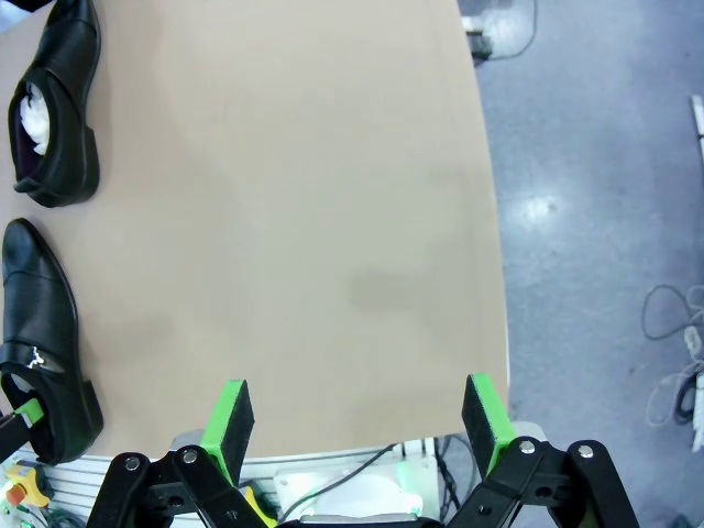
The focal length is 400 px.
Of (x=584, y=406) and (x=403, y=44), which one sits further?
(x=584, y=406)

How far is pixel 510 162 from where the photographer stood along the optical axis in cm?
123.0

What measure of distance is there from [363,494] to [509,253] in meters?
0.99

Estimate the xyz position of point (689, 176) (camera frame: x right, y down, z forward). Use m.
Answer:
(1.433, -0.405, 1.233)

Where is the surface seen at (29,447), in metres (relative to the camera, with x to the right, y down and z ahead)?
(-0.462, 0.251, 0.395)

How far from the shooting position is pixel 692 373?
134.6 centimetres

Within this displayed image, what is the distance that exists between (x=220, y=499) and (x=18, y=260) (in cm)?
41.6

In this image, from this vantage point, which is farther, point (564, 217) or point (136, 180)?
point (564, 217)

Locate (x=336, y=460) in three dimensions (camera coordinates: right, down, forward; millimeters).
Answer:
(-23, 267, 526)

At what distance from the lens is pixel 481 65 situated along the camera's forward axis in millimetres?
1186

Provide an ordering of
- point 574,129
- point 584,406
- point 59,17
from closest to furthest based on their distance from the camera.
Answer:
point 59,17 < point 574,129 < point 584,406

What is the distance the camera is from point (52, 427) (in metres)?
0.30

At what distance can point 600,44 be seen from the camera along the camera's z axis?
1168 mm

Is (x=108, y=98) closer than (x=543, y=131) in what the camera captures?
Yes

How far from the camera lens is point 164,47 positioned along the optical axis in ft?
1.10

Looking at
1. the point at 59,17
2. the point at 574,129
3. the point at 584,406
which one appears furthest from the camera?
the point at 584,406

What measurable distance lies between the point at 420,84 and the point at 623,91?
140.1cm

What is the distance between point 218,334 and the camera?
37.7 cm

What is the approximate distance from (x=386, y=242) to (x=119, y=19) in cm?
38.9

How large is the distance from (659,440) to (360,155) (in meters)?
2.01

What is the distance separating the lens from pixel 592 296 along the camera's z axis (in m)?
1.29

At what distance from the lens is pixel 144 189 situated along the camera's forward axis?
35.7 centimetres

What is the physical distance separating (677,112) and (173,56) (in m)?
1.85
